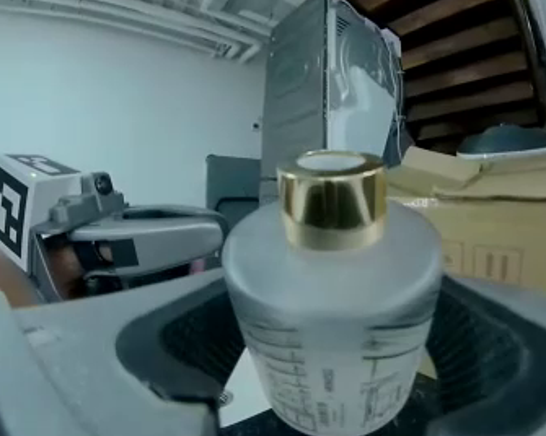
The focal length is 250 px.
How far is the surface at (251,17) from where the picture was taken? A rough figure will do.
Around 70 inches.
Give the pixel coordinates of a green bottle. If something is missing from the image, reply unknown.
unknown
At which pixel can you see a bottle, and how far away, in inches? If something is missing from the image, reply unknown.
(331,326), 2 inches
